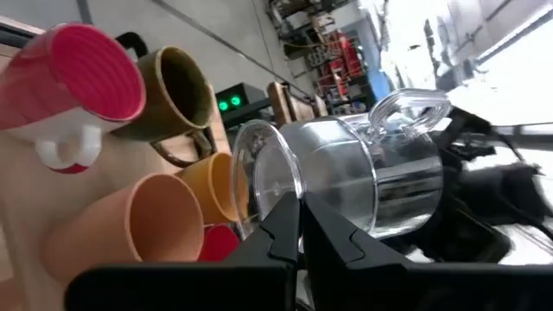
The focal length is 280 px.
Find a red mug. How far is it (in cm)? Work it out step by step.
Pixel: (97, 85)
Edge pixels: (25, 139), (117, 43)
Size in the image = √((117 - 25)² + (139 - 43)²) = 133 px
True size ≈ 11.5 cm
Distance from the camera = focal length × true size / size in the image = 280 × 11.5 / 133 = 24.2 cm
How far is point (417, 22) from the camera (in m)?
4.732
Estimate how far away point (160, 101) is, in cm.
29.1
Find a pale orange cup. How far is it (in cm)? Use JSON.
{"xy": [206, 175], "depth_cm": 30.3}
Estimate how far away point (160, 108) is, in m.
0.295
